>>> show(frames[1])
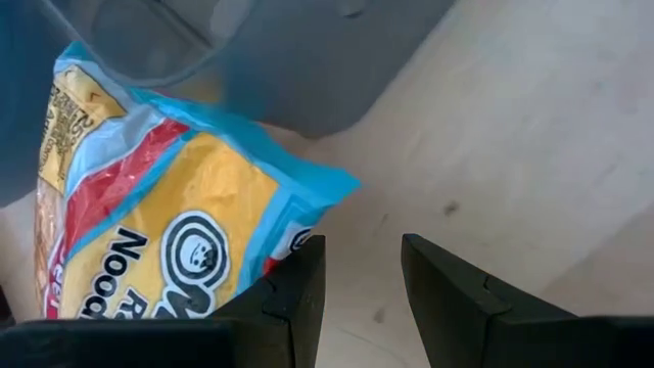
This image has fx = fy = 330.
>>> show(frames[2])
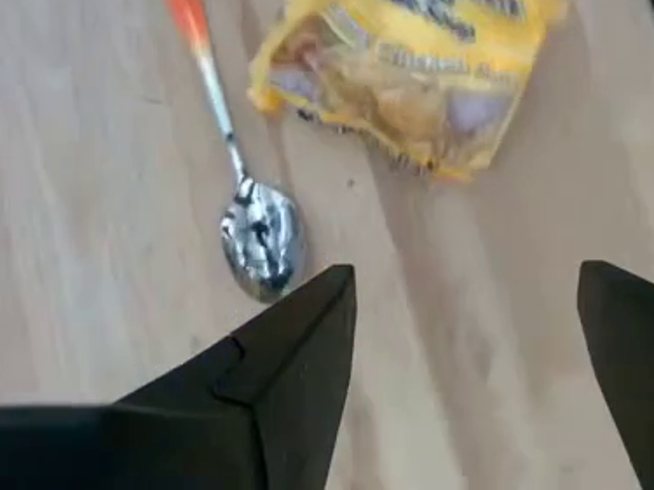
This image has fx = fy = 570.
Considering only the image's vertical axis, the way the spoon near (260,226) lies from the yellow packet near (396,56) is down.
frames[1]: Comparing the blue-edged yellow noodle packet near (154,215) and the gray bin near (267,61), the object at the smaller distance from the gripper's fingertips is the blue-edged yellow noodle packet.
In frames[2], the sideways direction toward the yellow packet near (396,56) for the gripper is left.
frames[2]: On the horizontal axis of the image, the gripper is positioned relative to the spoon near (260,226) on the right.
